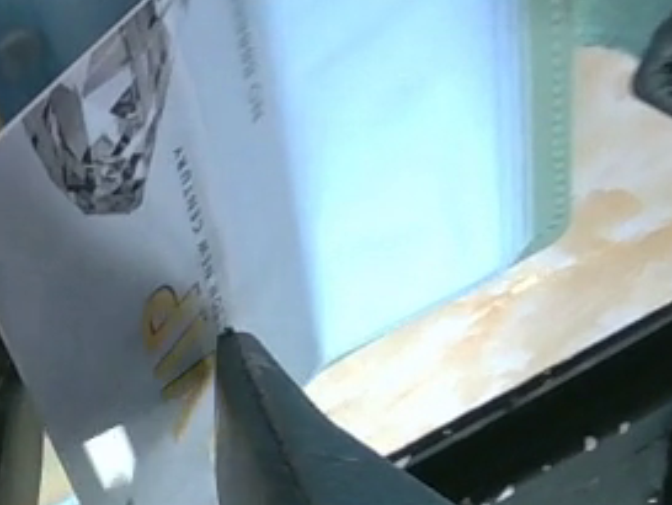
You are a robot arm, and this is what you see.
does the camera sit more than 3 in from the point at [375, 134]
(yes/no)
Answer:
Yes
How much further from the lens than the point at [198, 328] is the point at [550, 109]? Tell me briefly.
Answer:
1.7 in.
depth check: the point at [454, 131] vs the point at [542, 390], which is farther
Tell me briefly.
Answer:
My answer is the point at [542, 390].
